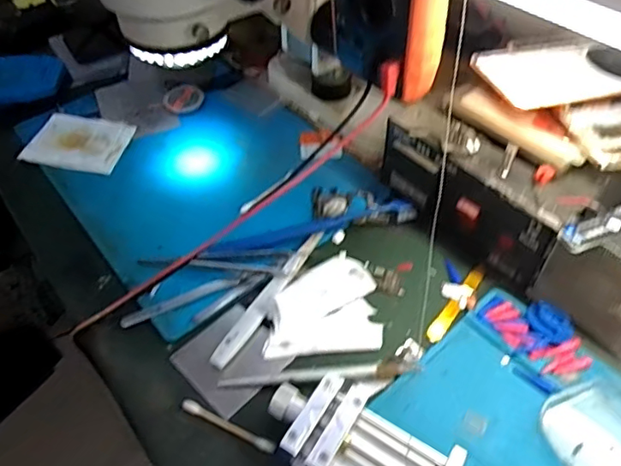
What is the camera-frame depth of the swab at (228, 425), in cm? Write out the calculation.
Opposite edges: (182, 402), (275, 451)
Actual span across the view ≈ 7.1 cm
Apparent span = √((275 − 182)² + (451 − 402)²) = 105 px
Focal length ≈ 550 px
Depth = focal length × actual span / apparent span = 550 × 7.1 / 105 = 37.2 cm
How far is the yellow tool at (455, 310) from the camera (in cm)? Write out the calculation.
Opposite edges: (483, 269), (428, 341)
Actual span across the view ≈ 7.2 cm
Apparent span = √((483 − 428)² + (341 − 269)²) = 91 px
Depth = focal length × actual span / apparent span = 550 × 7.2 / 91 = 43.5 cm
